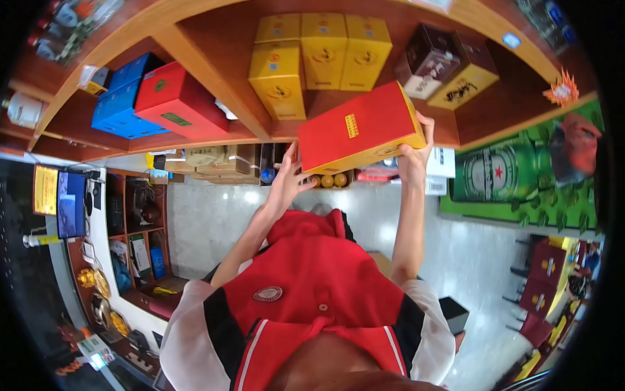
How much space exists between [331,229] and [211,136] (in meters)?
0.454

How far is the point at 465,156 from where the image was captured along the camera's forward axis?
108.3cm

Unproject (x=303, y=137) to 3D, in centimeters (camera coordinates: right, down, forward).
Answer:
(-1.8, -11.8, 40.2)

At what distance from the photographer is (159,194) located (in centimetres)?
145.0

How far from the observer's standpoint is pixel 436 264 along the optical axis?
57.08 inches

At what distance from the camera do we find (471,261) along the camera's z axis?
1.526 m

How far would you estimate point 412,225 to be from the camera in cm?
40.8

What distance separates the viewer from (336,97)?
563mm

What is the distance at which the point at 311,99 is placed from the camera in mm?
553

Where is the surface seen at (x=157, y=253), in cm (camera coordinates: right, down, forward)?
(-145.2, 58.0, 144.1)

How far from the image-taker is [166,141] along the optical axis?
1.929ft

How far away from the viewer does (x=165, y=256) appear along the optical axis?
1.509 metres

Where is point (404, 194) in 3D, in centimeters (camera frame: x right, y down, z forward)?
(19.9, 0.1, 40.5)

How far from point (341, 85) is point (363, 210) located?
125.5 centimetres
